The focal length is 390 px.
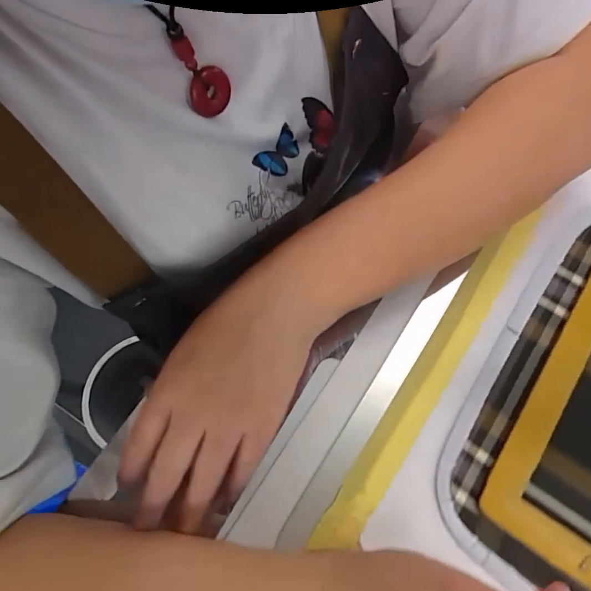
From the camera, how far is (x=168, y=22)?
0.588ft

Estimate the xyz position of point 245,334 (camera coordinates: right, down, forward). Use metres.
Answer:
(-0.027, 0.021, 0.210)

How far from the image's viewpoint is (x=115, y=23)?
0.17 meters

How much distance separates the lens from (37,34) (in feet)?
0.50

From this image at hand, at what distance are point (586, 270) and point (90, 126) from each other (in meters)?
0.32

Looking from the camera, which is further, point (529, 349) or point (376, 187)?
point (529, 349)

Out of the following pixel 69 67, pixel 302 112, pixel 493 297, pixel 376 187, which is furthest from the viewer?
pixel 493 297

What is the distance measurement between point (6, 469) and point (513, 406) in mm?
288

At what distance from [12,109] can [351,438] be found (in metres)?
0.24

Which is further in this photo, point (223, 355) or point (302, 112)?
point (302, 112)

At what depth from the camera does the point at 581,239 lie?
0.930 ft

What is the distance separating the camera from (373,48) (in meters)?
0.24

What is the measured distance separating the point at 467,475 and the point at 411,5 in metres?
0.29

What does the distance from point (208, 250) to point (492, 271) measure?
0.20 m

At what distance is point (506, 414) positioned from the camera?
0.25 metres

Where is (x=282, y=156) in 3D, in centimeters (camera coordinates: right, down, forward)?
(-0.9, -9.2, 26.0)

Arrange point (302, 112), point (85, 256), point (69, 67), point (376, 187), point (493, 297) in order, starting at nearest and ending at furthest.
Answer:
point (69, 67) < point (85, 256) < point (376, 187) < point (302, 112) < point (493, 297)

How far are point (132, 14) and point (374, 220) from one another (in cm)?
14.9

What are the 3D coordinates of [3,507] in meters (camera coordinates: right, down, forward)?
(-0.147, 0.107, 0.199)

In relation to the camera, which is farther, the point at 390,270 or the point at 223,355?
the point at 390,270

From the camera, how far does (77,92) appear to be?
166mm

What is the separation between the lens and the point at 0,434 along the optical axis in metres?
0.19

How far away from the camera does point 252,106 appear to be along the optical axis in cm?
22.9
